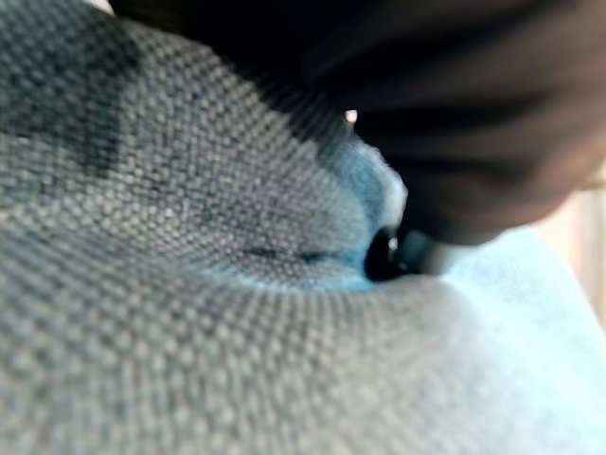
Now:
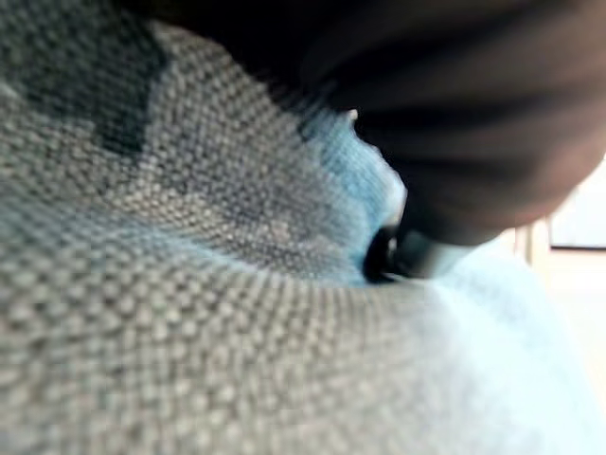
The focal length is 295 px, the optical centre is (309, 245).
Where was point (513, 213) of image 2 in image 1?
on the gripper
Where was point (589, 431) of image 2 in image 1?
out of view
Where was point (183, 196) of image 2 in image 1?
moved
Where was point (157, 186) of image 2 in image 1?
moved
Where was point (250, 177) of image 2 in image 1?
moved
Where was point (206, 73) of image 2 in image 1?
moved
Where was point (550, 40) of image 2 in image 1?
on the gripper
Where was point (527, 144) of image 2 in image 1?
on the gripper
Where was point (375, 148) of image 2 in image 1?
on the gripper
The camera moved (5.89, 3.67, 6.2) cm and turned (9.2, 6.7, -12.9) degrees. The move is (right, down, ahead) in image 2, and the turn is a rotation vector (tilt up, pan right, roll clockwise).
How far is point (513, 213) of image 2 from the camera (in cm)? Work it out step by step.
Same point in image 1: it moves with the camera, so can't triangulate
Depth ≈ 6.1 cm
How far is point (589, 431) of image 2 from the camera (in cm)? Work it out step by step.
Same point in image 1: out of view, so can't triangulate
Depth ≈ 10.4 cm
